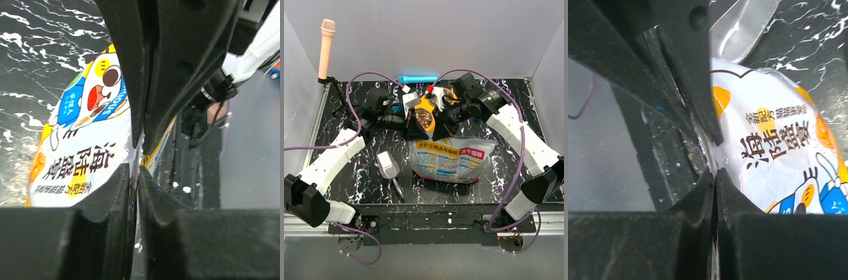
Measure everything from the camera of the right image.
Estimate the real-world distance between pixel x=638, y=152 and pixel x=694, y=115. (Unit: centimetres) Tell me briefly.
Straight-line distance, pixel x=638, y=152 to pixel x=694, y=115: 42.7 centimetres.
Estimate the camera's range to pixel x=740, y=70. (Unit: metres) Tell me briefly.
From the lens, pixel x=740, y=70 is about 0.166 metres away.
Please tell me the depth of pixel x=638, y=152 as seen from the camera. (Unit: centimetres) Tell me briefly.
Pixel x=638, y=152 appears at a camera distance of 52.2 centimetres.
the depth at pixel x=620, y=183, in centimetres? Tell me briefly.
Along the camera's viewing axis, pixel x=620, y=183 is 55.2 centimetres out.
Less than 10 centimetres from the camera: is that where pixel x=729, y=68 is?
No
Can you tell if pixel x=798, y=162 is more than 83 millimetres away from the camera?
Yes
